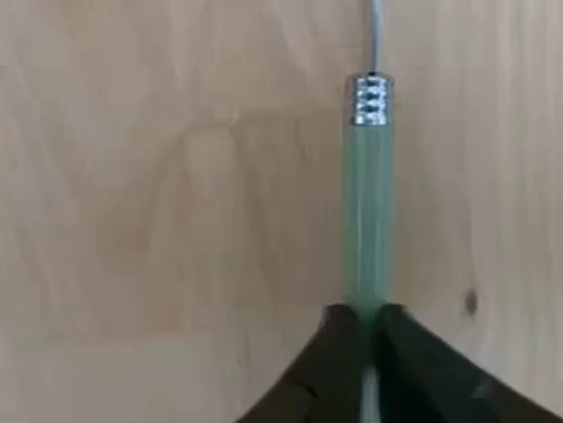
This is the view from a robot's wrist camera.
In the approach direction, what's the distance between the fingertips and the green handle? Reply in plain English. Around 0.5 inches to go.
Compute the distance along the gripper's forward axis from the finger tips to the ribbed silver ferrule. Reply in plain English. Estimated 0.8 inches.
Find a green-handled utensil and give the pixel. (363, 207)
